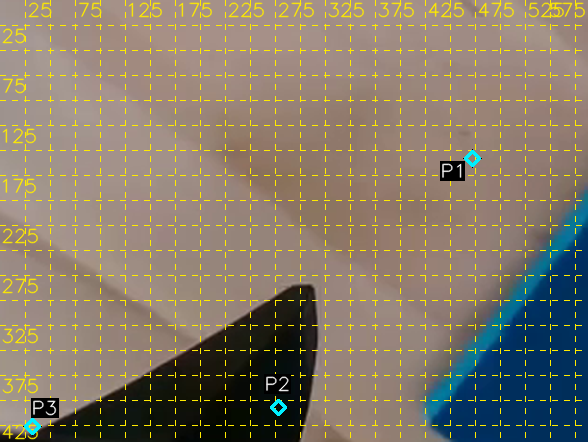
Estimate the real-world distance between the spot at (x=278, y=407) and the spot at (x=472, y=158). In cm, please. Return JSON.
{"estimate_cm": 12.2}
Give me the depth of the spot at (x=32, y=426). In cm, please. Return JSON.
{"estimate_cm": 19.5}
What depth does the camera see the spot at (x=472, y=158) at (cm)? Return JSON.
{"estimate_cm": 18.4}
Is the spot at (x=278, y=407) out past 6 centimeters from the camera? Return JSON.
{"estimate": true}
